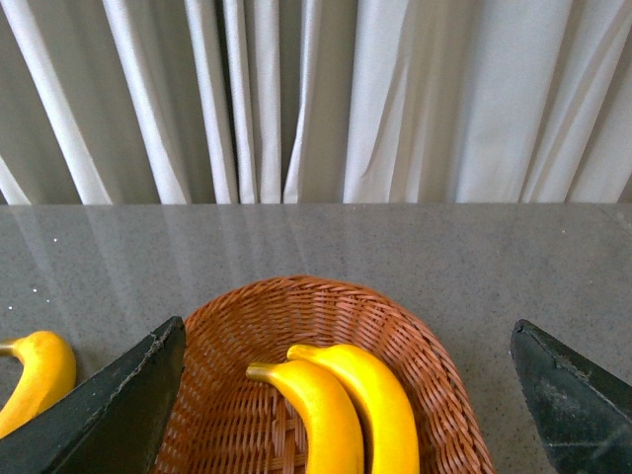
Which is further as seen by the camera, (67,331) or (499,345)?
(67,331)

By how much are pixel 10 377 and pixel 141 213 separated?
0.302 m

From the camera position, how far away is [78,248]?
0.535 m

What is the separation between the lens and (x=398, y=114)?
52.7 cm

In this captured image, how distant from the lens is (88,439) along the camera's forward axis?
0.205 feet

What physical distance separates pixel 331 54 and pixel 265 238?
261mm

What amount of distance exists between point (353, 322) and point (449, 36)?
0.388 m

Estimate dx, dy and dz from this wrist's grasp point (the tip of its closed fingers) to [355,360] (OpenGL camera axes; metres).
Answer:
(0.023, -0.071, -0.209)

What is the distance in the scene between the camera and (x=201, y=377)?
1.063ft

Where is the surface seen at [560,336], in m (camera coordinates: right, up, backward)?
(0.245, -0.095, -0.392)

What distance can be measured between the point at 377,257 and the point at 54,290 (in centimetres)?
39.3

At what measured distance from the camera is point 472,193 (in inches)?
24.20

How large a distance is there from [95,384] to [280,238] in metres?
0.476

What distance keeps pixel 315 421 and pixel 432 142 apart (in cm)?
44.4

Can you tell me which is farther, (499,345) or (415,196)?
(415,196)

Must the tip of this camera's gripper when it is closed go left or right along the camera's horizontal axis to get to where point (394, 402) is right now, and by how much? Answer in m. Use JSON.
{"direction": "right", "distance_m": 0.047}

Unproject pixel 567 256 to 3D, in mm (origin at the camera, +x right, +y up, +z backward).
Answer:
(325, -19, -506)

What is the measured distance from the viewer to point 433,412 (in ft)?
0.912

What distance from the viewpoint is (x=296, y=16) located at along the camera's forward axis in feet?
1.611

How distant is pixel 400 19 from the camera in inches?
17.96

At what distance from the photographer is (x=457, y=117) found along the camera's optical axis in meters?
0.566

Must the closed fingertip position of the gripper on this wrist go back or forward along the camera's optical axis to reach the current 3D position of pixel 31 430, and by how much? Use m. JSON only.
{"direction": "back", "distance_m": 0.038}

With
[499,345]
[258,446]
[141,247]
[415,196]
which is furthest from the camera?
[415,196]

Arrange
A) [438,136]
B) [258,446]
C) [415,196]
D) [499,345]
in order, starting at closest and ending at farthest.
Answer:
[258,446], [499,345], [438,136], [415,196]

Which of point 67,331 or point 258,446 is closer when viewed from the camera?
point 258,446

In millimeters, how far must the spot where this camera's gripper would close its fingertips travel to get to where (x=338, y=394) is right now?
204

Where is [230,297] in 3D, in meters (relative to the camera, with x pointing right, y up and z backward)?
(-0.076, -0.050, -0.349)
